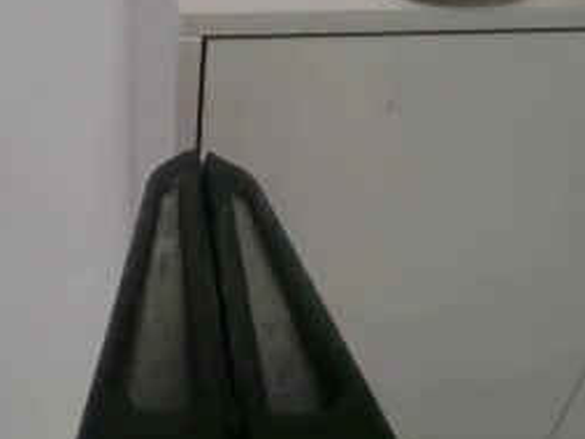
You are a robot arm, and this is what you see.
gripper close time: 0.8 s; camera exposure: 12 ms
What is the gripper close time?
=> The gripper close time is 0.8 s.
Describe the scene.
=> Two dark gripper fingers with grey inner panels reach up from the bottom of the view, their tips close together. Behind them is a plain, pale flat panel that looks like a cabinet front, with a dark gap along its top and left edges. A lighter ledge runs across the top, and a plain pale surface fills the left side.
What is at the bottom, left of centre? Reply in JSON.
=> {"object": "gripper fingers"}
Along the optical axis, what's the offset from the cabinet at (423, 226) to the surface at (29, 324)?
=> about 14.2 in
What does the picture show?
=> A dark two-fingered gripper in front of a pale, cabinet-like panel.
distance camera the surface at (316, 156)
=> about 14.9 in
